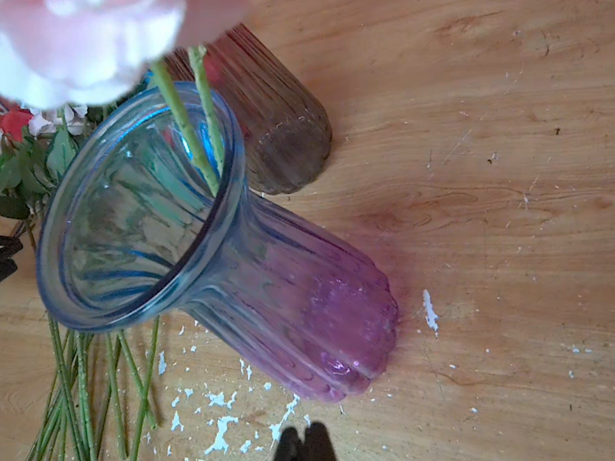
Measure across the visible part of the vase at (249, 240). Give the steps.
Physical span ≈ 20.7 cm
Opposite edges: (59, 184), (388, 282)
Span in pixels = sqrt((388 - 59)^2 + (282 - 184)^2) = 343 px
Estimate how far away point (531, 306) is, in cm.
28.3
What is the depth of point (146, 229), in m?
0.20
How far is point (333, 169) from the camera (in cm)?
40.9
